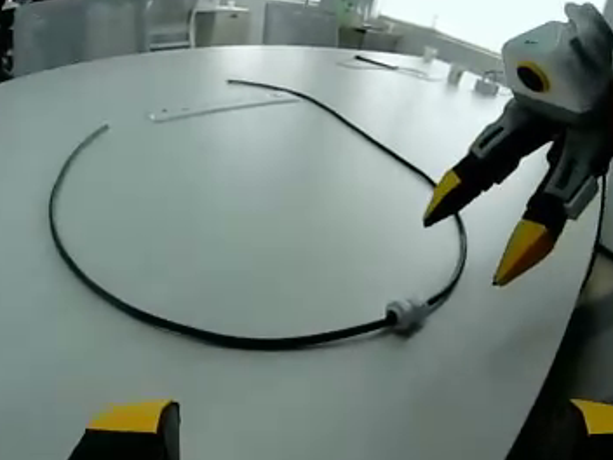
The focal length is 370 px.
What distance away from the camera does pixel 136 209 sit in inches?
13.11

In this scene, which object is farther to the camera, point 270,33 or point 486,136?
point 270,33

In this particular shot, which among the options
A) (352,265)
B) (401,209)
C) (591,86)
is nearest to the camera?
(591,86)

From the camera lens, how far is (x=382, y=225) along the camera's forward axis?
37.3 cm

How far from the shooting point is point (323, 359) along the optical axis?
0.231 meters

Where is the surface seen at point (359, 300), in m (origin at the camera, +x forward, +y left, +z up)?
(0.281, -0.041, -0.055)

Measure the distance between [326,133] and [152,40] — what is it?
327.3 cm

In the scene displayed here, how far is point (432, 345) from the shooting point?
25.0 cm

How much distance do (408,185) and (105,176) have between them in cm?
37.2

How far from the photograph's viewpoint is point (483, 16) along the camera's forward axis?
214.0cm

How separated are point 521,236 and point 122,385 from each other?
27.0 centimetres

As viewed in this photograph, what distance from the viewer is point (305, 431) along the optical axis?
0.187 meters

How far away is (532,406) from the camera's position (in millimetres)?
207

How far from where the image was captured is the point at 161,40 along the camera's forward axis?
3.004m

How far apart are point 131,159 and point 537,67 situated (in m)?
0.424

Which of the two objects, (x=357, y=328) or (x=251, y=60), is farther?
(x=251, y=60)

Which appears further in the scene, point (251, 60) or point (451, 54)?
point (451, 54)

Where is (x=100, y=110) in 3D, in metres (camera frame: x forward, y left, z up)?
(0.537, 0.359, 0.201)

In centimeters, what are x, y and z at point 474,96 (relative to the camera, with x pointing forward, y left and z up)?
(118.8, -59.7, 49.8)

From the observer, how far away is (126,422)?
3.26 inches

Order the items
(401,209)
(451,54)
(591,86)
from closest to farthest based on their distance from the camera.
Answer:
1. (591,86)
2. (401,209)
3. (451,54)

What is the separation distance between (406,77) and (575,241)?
0.934m

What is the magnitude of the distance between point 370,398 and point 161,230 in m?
0.223
